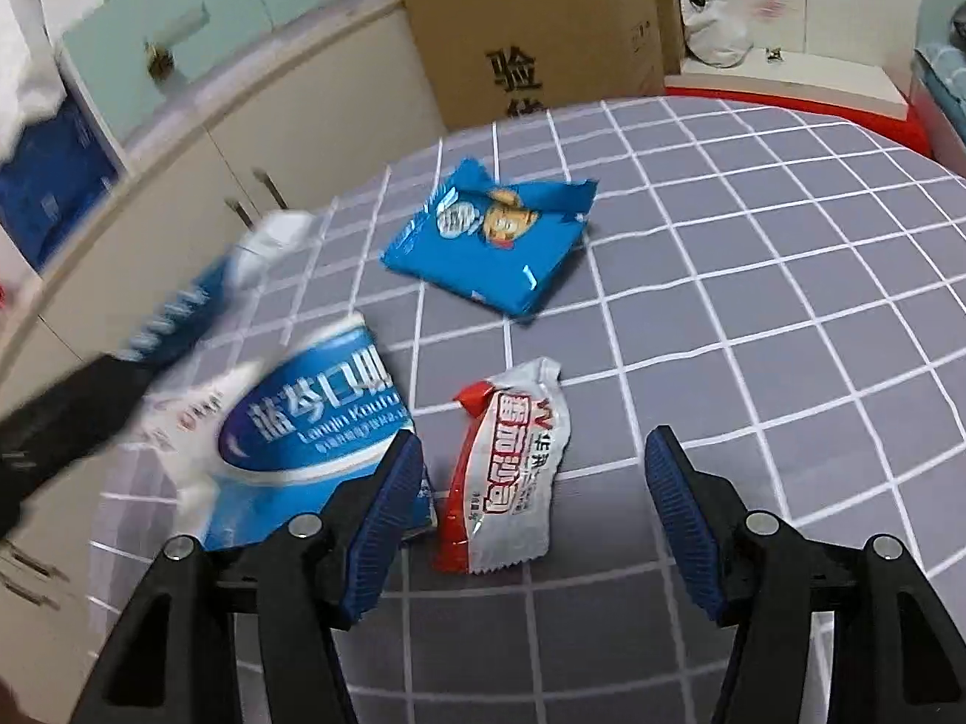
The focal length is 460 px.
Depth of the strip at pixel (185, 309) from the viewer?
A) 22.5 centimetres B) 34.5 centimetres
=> A) 22.5 centimetres
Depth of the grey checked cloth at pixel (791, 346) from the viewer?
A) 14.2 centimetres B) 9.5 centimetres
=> A) 14.2 centimetres
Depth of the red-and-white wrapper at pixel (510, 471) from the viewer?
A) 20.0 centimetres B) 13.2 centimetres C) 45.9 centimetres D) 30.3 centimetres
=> B) 13.2 centimetres
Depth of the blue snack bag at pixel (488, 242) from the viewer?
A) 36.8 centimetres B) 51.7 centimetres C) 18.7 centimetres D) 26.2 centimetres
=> C) 18.7 centimetres
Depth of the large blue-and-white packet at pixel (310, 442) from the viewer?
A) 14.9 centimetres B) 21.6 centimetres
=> A) 14.9 centimetres
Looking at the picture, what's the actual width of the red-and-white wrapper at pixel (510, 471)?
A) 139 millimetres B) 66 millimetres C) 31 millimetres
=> C) 31 millimetres
